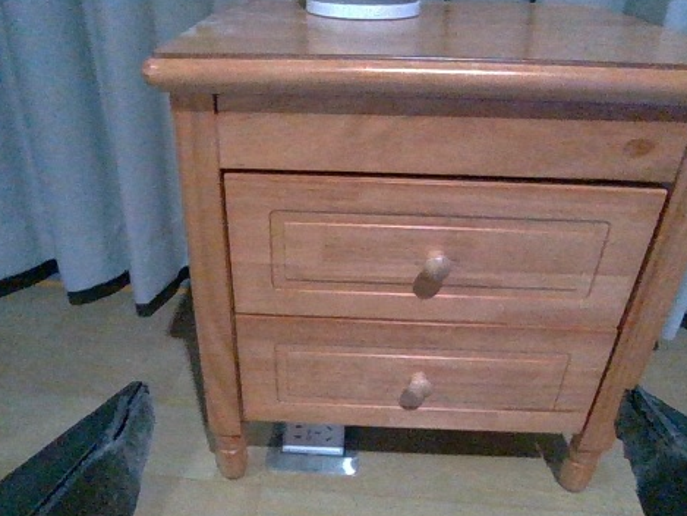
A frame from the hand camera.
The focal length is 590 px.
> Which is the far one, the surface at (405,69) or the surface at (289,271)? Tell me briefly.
The surface at (289,271) sits farther back.
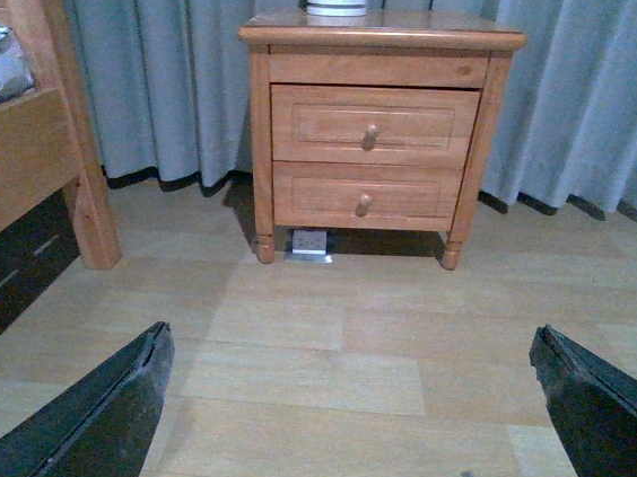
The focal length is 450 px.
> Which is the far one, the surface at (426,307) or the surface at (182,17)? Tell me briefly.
The surface at (182,17) sits farther back.
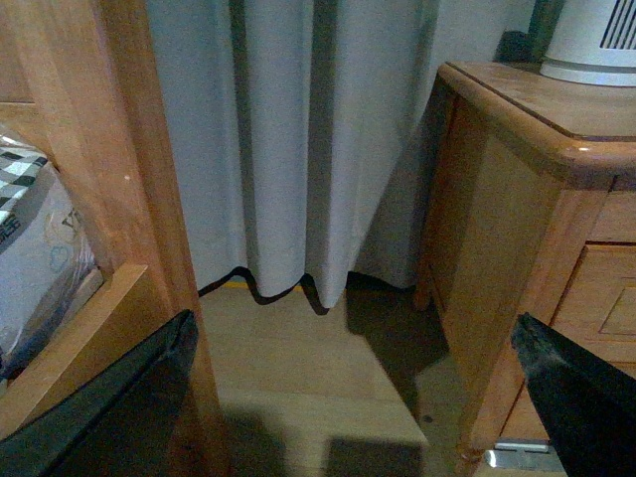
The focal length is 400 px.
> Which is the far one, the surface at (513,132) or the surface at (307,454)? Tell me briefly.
The surface at (307,454) sits farther back.
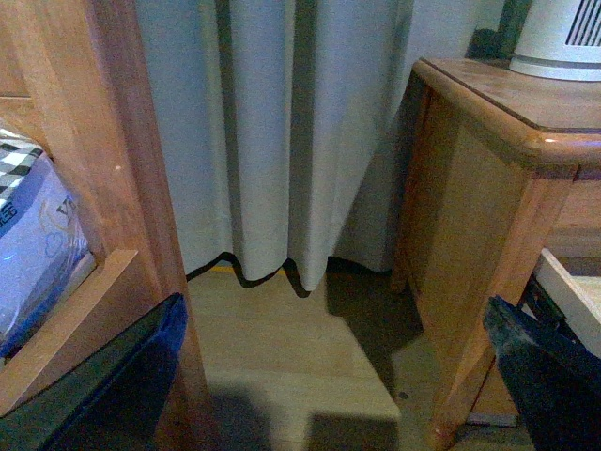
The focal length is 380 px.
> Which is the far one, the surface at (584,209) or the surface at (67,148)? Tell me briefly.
The surface at (584,209) sits farther back.
